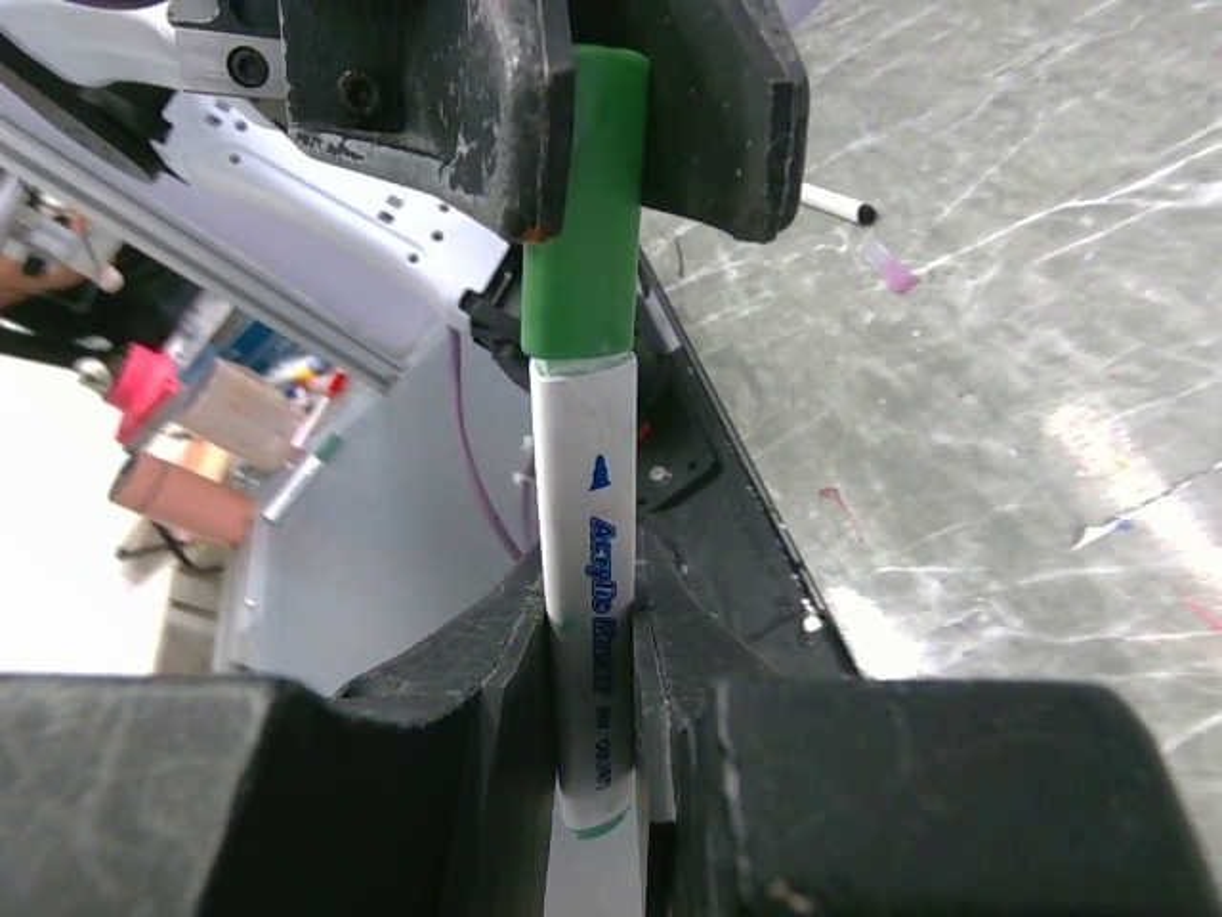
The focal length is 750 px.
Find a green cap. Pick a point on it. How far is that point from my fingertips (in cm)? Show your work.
Where the fingertips would meet: pixel (598, 548), depth ≈ 14.9 cm
Green cap: pixel (579, 276), depth ≈ 8.2 cm
Forward = object depth − fingertip depth = 8.2 − 14.9 = -6.7 cm
Right of the fingertips ≈ 0.0 cm
Down from the fingertips ≈ -3.8 cm
Distance = √(forward² + right² + down²) = √((-6.7)² + 0.0² + (-3.8)²) = 7.7 cm
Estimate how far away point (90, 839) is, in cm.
3.0
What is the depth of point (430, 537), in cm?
61.9
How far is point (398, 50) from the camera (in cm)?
10.8
